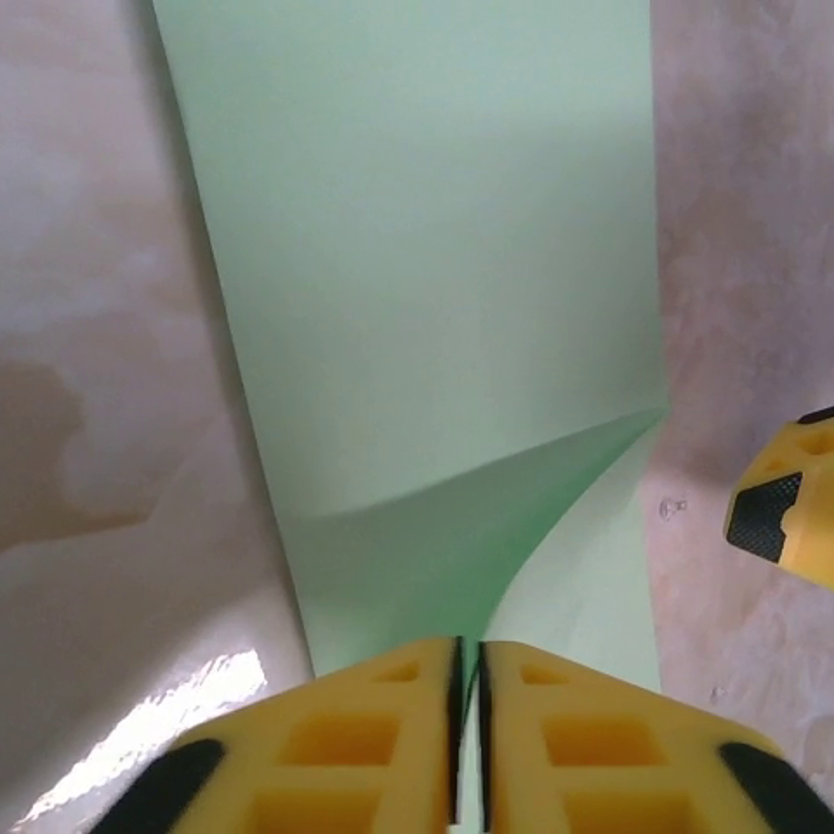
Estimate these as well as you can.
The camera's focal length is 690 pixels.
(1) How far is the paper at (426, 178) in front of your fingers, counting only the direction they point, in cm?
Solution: Close to 6.2 cm.
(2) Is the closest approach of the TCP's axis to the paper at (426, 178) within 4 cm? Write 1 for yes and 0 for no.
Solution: 0
